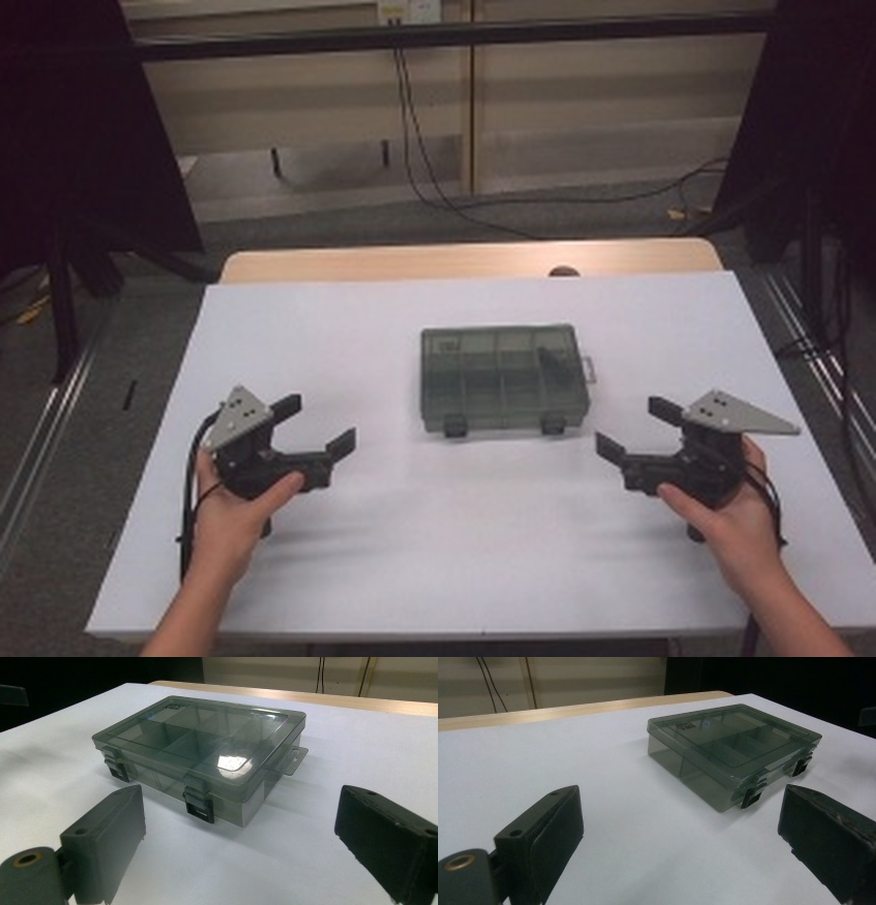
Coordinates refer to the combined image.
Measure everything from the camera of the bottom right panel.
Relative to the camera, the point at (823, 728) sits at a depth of 47 cm.
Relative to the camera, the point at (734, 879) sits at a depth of 17 cm.
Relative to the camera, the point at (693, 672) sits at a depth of 142 cm.
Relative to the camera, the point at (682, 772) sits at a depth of 25 cm.
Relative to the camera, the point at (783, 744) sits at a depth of 28 cm.
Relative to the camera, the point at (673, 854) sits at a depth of 18 cm.
